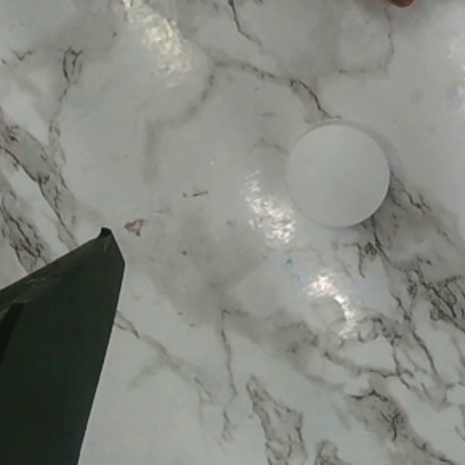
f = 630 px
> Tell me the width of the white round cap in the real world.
About 37 millimetres, judging by the image.
